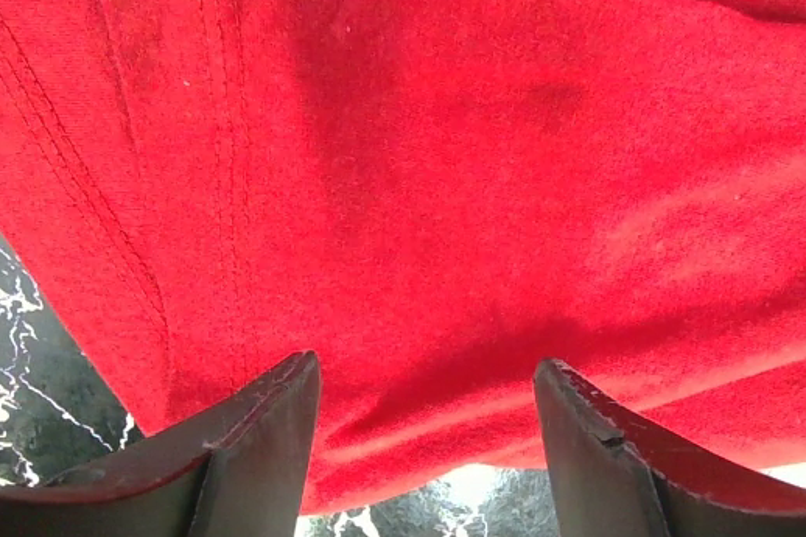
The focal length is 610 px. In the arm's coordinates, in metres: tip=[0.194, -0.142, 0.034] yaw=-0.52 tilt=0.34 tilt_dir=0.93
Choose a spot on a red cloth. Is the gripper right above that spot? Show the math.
Red cloth: at (441, 151)
Going straight down, the gripper lands at: (425, 323)
Gap right in the picture ≈ 0.004 m
Gap up in the picture ≈ 0.048 m
Picture right, in the arm's axes = (cos(yaw), sin(yaw)) = (cos(-0.52), sin(-0.52)) = (0.868, -0.497)
Picture up, in the arm's axes = (-sin(yaw), cos(yaw)) = (0.497, 0.868)
Move = gap right × picture right + gap up × picture up = 0.004 × (0.868, -0.497) + 0.048 × (0.497, 0.868) = (0.027, 0.040) m
Target = tip + move = (0.194, -0.142) + (0.027, 0.040) = (0.221, -0.102) m
Length of the move = √(0.027² + 0.040²) = 0.048 m
Lined up (within 0.02 m)? 0.048 ≥ 0.02, so no
